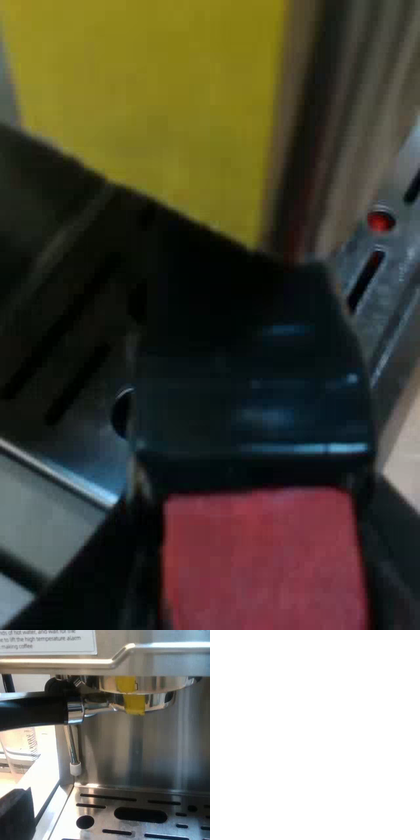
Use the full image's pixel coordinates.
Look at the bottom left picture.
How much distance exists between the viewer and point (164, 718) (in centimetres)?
27.4

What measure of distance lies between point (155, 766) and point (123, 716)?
71mm

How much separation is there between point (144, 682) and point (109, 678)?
0.02 metres

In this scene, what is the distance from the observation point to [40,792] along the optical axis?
0.34m

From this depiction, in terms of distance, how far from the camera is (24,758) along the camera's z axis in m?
0.39

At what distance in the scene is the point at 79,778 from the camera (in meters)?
0.33

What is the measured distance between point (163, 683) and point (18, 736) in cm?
25.6

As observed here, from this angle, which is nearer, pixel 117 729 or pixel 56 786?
pixel 117 729

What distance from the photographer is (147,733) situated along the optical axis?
0.28m

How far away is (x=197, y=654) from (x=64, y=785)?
0.25 meters

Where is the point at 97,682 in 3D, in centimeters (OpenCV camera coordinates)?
(-0.5, -3.6, 18.1)

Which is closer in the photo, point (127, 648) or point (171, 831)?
point (127, 648)

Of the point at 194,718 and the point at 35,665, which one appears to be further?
the point at 194,718

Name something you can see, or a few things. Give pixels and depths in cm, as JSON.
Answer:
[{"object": "espresso machine", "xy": [153, 748], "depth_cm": 29.2}, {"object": "yellow strip", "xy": [129, 700], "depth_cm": 20.3}]

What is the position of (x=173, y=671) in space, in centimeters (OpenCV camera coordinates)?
(3.7, -3.4, 14.2)

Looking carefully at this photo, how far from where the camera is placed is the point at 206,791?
30.3cm

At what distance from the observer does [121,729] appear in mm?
289

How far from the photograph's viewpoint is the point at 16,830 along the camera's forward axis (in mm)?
91
